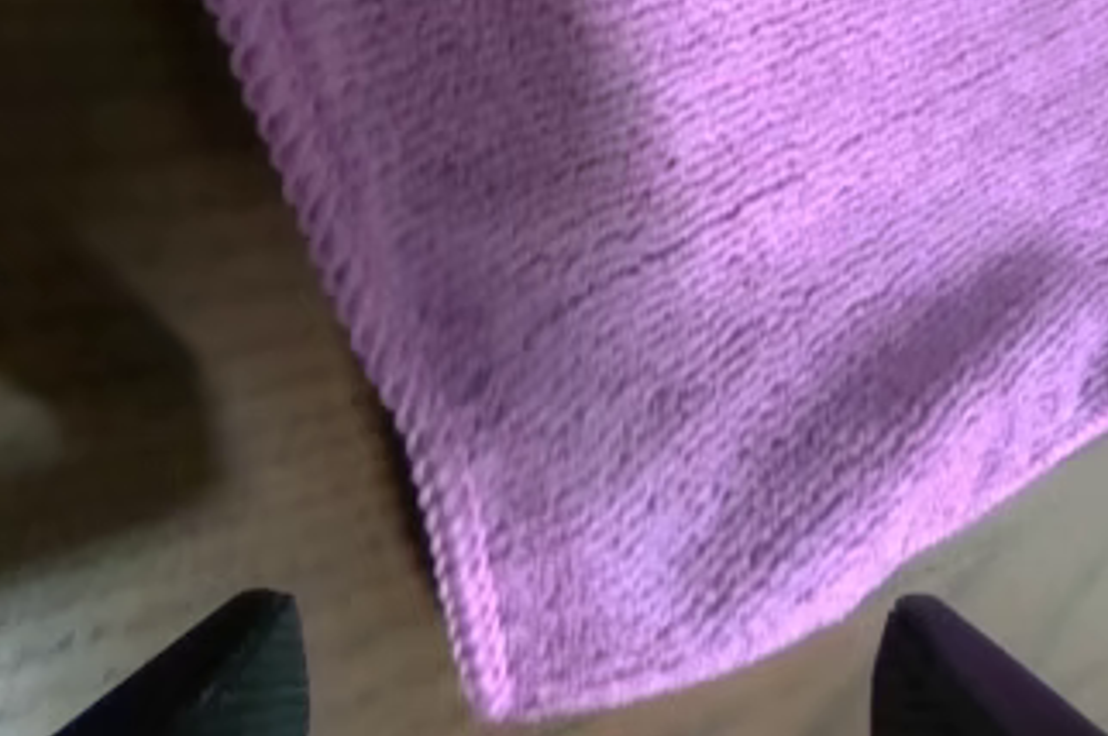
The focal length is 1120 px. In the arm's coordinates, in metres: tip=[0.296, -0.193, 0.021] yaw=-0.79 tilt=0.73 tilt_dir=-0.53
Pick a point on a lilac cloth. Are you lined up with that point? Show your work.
Lilac cloth: pixel (903, 18)
Going straight down, the gripper lands at: (448, 566)
Gap right in the picture: about 0.080 m
Gap up in the picture: about 0.048 m
Picture right, in the arm's axes = (cos(yaw), sin(yaw)) = (cos(-0.79), sin(-0.79)) = (0.704, -0.710)
Picture up, in the arm's axes = (-sin(yaw), cos(yaw)) = (0.710, 0.704)
Move = gap right * picture right + gap up * picture up = 0.080 * (0.704, -0.710) + 0.048 * (0.710, 0.704) = (0.090, -0.023) m
Target = tip + move = (0.296, -0.193) + (0.090, -0.023) = (0.386, -0.216) m
Distance to move = sqrt(0.090^2 + (-0.023)^2) = 0.093 m
Lined up (within 0.02 m)? 0.093 >= 0.02, so no
